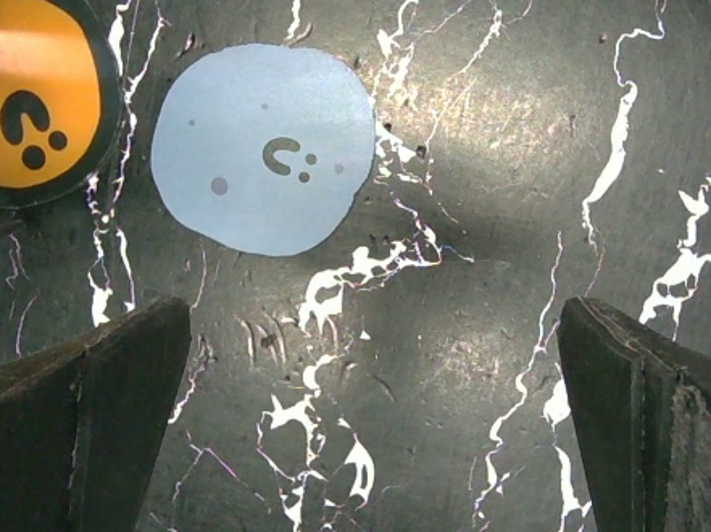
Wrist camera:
To keep clear of the yellow-orange disc, which way should the gripper head, right or left, from the camera's view?
right
If I push the yellow-orange disc from its right side, will it move toward the centre or away from the centre of the photo?
away from the centre
